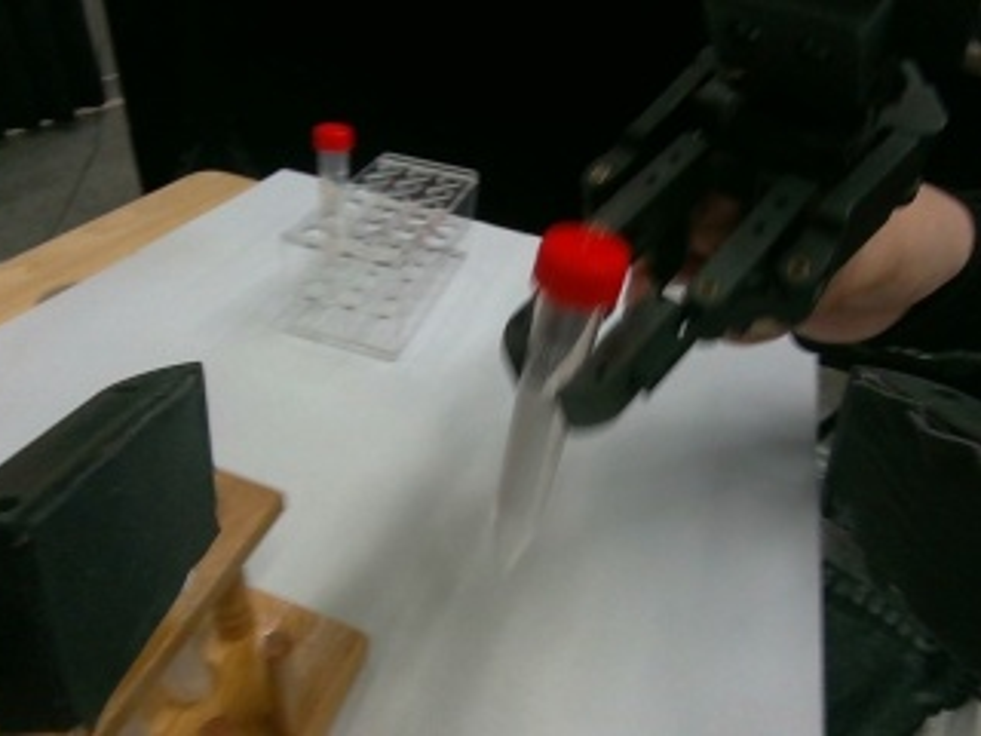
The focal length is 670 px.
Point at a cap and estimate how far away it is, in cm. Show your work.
Position in the image: (580, 268)
Opposite edges: (537, 254), (623, 276)
Apparent span = √((623 - 537)² + (276 - 254)²) = 89 px
True span ≈ 2.0 cm
Distance = focal length · true span / apparent span = 670 · 2.0 / 89 = 15.1 cm
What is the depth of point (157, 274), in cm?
48.9
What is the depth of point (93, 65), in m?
2.342
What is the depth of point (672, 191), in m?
0.207
